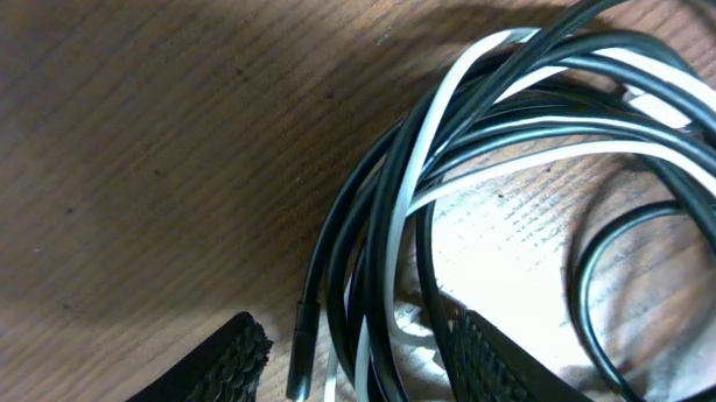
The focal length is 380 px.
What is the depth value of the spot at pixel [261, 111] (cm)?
About 10 centimeters

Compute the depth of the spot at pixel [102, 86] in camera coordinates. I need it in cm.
About 10 centimeters

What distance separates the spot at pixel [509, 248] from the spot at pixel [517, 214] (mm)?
About 11 millimeters

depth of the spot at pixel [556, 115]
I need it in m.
About 0.09 meters

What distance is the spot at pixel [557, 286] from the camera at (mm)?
About 121 millimeters

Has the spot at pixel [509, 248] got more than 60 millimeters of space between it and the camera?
Yes

